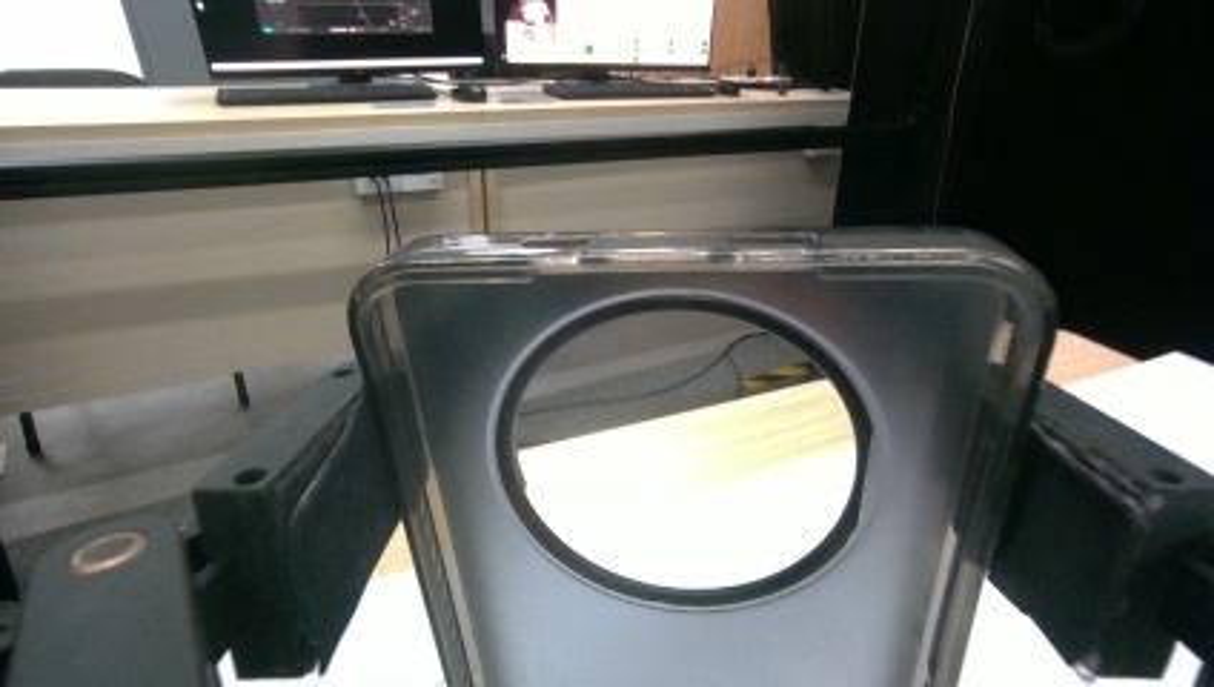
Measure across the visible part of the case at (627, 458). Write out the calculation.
Real size: about 7.6 cm
Endpoints: (390, 458), (1009, 458)
Size in pixels = 1009 - 390 = 619 px
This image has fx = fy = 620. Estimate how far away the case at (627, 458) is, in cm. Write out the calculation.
Depth = focal length * real size / size in pixels = 620 * 7.6 / 619 = 7.6 cm
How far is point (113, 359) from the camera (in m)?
1.152
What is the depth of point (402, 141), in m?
0.954
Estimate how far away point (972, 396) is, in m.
0.072
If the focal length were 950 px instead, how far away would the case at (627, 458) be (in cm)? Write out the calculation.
Depth = focal length * real size / size in pixels = 950 * 7.6 / 619 = 11.7 cm
